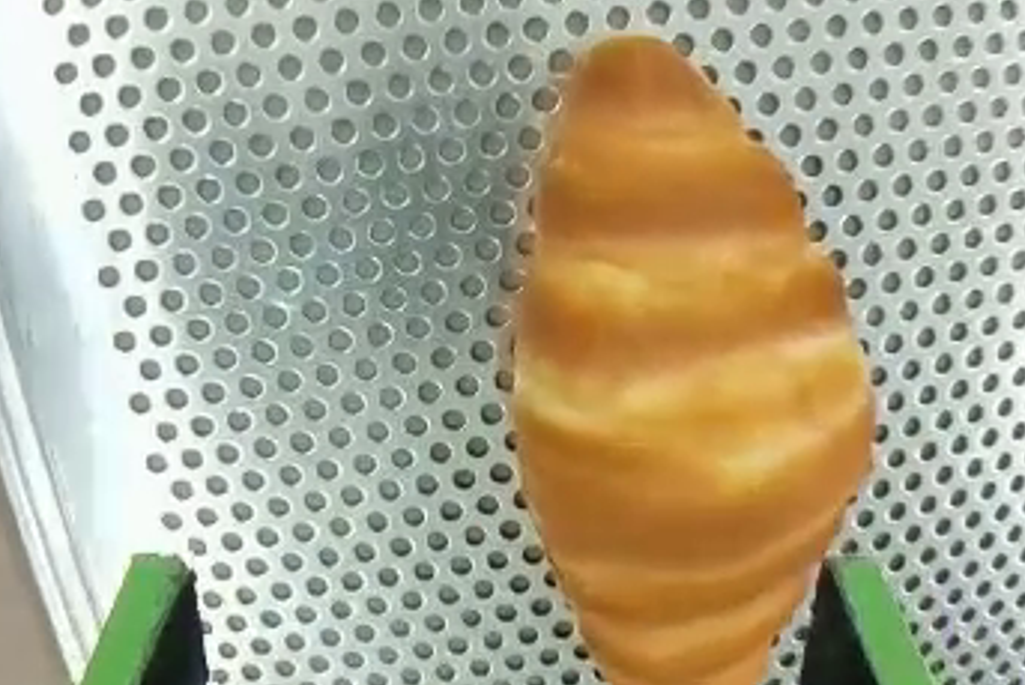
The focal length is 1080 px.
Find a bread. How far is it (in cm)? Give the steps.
Pixel: (688, 363)
Endpoints: (514, 426), (852, 336)
Span in pixels = √((852 - 514)² + (426 - 336)²) = 350 px
True span ≈ 6.2 cm
Distance from the camera = focal length × true span / span in pixels = 1080 × 6.2 / 350 = 19.1 cm
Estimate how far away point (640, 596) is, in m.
0.191
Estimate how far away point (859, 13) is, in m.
0.208
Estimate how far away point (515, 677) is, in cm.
24.0
